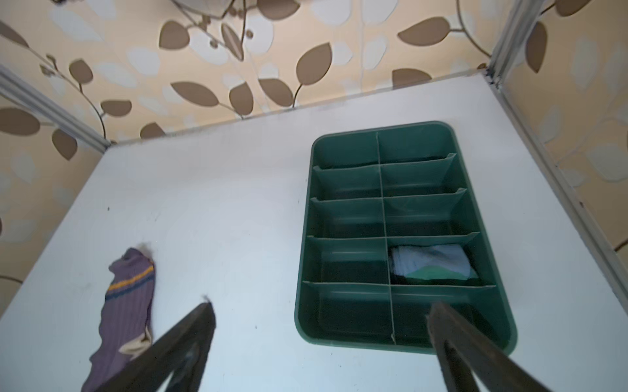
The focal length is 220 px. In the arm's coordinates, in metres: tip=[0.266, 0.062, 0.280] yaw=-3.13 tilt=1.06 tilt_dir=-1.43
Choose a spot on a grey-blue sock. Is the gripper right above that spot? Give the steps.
Grey-blue sock: pixel (431, 263)
Spot straight below the gripper: (360, 336)
Gap right in the image: about 0.102 m
Gap up in the image: about 0.073 m
Image right, in the arm's axes = (cos(yaw), sin(yaw)) = (cos(-3.13), sin(-3.13)) = (-1.000, -0.012)
Image up, in the arm's axes = (-sin(yaw), cos(yaw)) = (0.012, -1.000)
Move = gap right * image right + gap up * image up = 0.102 * (-1.000, -0.012) + 0.073 * (0.012, -1.000) = (-0.101, -0.074) m
Target = tip + move = (0.266, 0.062) + (-0.101, -0.074) = (0.165, -0.012) m
Length of the move = sqrt((-0.101)^2 + (-0.074)^2) = 0.125 m
Lined up (within 0.02 m)? 0.125 >= 0.02, so no
